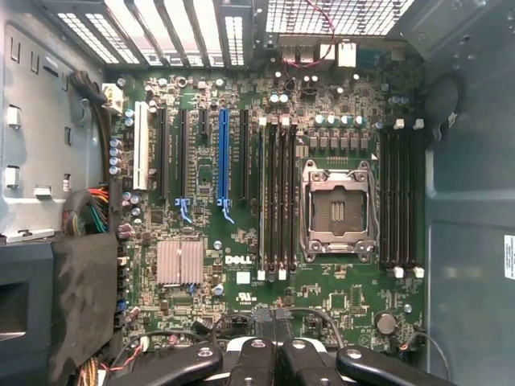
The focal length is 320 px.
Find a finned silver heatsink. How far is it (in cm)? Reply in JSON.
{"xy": [179, 260], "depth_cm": 31.5}
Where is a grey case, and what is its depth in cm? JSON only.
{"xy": [467, 202], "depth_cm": 26.7}
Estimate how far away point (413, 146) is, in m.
0.328
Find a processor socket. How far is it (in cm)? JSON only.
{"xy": [337, 210], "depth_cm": 32.4}
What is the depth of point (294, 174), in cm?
32.4
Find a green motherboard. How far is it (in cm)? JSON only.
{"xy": [337, 305], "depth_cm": 32.5}
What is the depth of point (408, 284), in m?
0.327
